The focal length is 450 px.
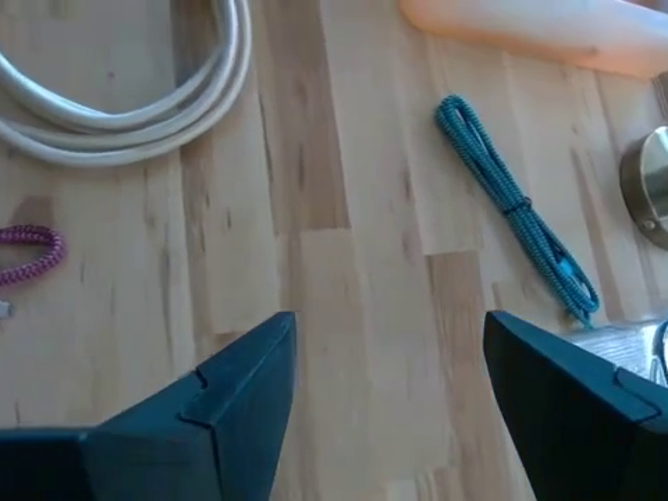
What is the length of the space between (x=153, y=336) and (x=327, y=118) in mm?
155

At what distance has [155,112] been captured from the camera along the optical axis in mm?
223

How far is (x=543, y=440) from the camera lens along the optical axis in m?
0.08

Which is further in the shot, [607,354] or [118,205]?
[607,354]

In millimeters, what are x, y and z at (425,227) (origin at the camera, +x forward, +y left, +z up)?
(275, -57, 14)

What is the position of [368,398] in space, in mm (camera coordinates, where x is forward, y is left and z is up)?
(244, -19, -81)

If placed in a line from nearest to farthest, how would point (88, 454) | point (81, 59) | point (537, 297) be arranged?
1. point (88, 454)
2. point (81, 59)
3. point (537, 297)

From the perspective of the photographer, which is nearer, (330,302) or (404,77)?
(330,302)

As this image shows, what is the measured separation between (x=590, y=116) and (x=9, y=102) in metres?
0.38

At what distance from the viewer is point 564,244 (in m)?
0.30

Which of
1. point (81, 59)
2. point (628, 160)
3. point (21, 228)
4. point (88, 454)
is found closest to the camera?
point (88, 454)

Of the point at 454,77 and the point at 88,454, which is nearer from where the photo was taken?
the point at 88,454

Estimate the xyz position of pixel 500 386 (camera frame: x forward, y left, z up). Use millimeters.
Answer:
(94, -36, -29)

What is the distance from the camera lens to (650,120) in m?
0.36

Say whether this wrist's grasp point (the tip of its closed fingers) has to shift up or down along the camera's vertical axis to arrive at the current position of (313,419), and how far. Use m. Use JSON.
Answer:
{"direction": "down", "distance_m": 0.069}

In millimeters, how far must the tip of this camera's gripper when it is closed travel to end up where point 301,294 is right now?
140

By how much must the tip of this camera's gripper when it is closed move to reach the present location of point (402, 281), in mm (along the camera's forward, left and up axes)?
(155, -25, 1)

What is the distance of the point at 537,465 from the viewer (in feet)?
0.26

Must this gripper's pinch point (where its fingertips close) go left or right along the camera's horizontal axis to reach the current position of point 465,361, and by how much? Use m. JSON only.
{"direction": "right", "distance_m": 0.063}

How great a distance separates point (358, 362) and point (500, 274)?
111mm

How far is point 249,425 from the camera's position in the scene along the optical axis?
0.07m

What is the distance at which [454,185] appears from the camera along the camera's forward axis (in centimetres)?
28.8

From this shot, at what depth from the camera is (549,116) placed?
1.070 ft

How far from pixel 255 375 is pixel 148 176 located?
7.43 inches

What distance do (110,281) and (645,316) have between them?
0.35 meters

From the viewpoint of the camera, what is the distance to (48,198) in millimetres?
218

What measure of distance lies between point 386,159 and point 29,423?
22.4cm
